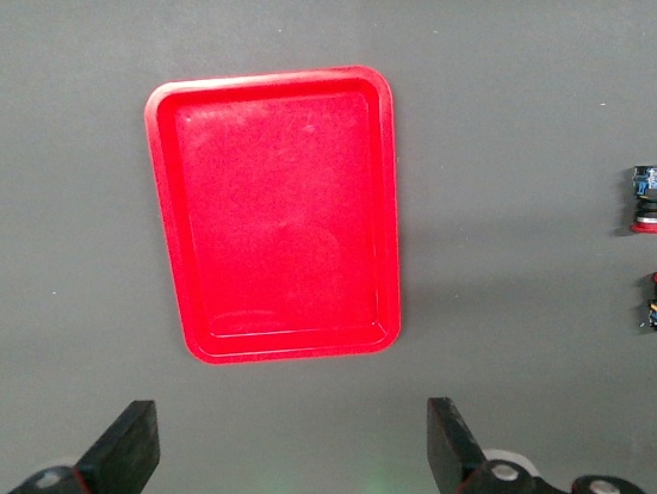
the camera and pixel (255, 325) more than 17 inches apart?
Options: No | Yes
Yes
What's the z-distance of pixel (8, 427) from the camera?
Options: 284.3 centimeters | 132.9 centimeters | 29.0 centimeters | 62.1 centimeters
62.1 centimeters
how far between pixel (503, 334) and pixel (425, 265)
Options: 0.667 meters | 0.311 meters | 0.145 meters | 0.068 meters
0.145 meters
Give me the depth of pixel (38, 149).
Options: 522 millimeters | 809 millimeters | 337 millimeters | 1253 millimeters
522 millimeters
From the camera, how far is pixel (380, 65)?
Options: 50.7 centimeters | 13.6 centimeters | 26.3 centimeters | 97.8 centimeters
50.7 centimeters
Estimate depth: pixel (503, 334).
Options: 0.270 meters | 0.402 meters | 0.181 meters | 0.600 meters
0.600 meters
